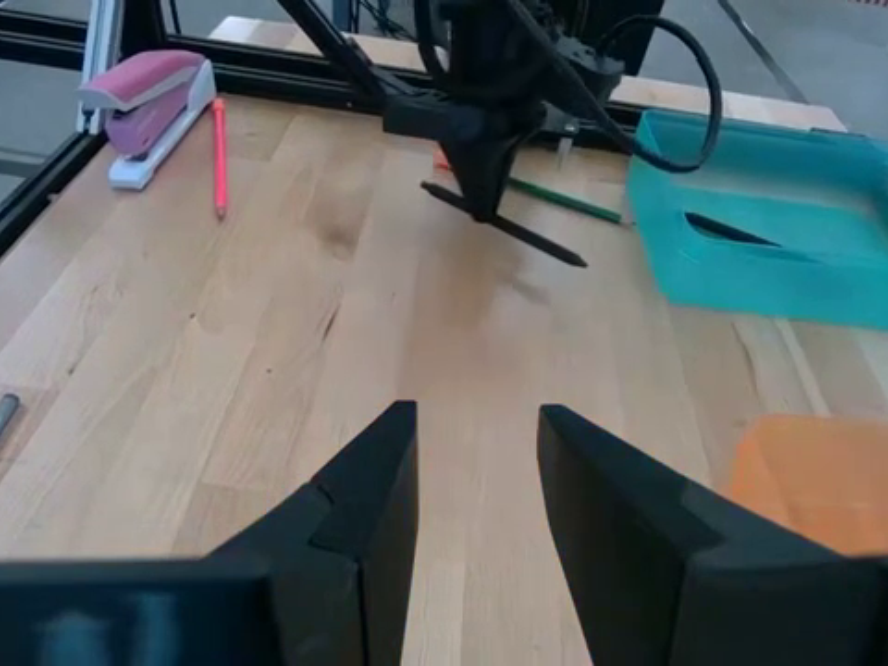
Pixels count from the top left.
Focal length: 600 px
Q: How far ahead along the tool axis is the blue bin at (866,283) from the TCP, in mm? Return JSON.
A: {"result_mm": 312}
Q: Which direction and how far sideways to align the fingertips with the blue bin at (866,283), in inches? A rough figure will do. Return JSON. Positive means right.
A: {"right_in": 12}
